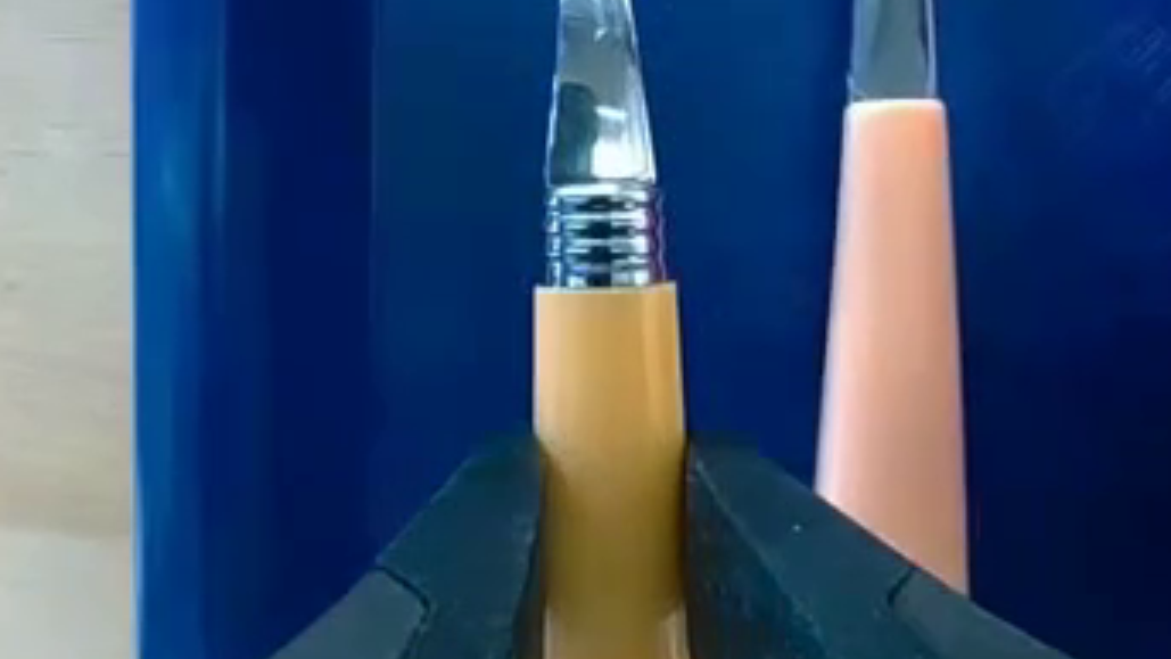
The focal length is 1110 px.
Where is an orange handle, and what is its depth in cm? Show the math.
Pixel: (889, 452)
Opposite edges: (827, 344), (957, 344)
Apparent size = 957 − 827 = 130 px
Physical size ≈ 1.4 cm
Distance = focal length × physical size / apparent size = 1110 × 1.4 / 130 = 12.0 cm
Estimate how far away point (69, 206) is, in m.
0.141
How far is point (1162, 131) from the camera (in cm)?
12.6
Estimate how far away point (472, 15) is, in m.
0.133
